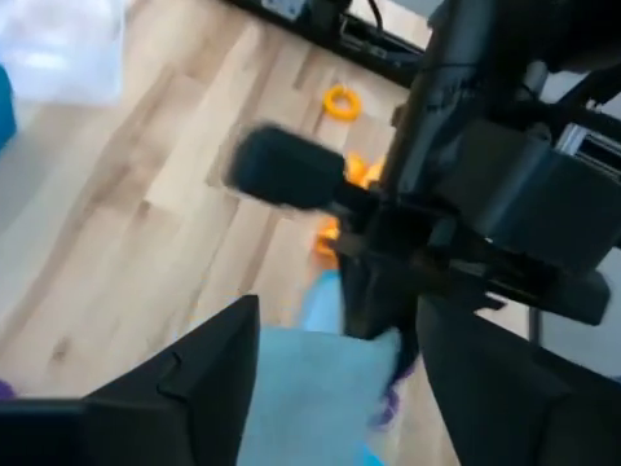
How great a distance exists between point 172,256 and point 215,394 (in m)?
0.35

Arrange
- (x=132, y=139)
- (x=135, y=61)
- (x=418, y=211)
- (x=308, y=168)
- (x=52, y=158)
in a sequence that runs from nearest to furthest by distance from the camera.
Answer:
(x=308, y=168) < (x=418, y=211) < (x=52, y=158) < (x=132, y=139) < (x=135, y=61)

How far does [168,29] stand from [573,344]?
175.5 cm

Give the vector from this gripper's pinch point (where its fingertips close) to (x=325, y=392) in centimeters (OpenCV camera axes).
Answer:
(-0.2, 4.7, 6.5)

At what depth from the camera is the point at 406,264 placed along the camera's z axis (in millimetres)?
176

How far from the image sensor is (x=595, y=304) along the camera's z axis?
197 millimetres

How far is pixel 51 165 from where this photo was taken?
0.40 m

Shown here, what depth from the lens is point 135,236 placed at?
0.39m

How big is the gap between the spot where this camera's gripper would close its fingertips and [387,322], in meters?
0.08

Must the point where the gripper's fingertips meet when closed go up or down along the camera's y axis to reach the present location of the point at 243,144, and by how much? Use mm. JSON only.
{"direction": "up", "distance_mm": 52}

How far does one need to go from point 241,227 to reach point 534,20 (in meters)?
0.32

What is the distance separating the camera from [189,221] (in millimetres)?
415

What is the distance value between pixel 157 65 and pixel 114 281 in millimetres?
265

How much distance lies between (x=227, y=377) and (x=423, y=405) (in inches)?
15.21

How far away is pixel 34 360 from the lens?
32.3cm

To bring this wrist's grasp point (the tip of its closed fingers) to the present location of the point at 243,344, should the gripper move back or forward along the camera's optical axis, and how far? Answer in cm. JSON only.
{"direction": "back", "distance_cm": 2.6}

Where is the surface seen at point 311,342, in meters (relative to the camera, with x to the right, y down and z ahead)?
(0.000, 0.044, 0.170)

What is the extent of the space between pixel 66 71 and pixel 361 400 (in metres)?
0.46

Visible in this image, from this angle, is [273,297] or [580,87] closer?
[273,297]

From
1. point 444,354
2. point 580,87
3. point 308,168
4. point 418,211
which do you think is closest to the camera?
point 444,354

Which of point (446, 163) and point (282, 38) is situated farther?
point (282, 38)

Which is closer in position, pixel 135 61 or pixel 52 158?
pixel 52 158

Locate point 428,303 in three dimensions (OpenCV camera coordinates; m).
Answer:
(0.029, 0.017, 0.102)

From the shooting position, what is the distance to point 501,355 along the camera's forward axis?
72mm

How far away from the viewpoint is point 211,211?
1.404 feet

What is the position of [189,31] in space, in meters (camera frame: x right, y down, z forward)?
(-0.152, -0.252, 0.523)

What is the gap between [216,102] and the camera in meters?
0.49
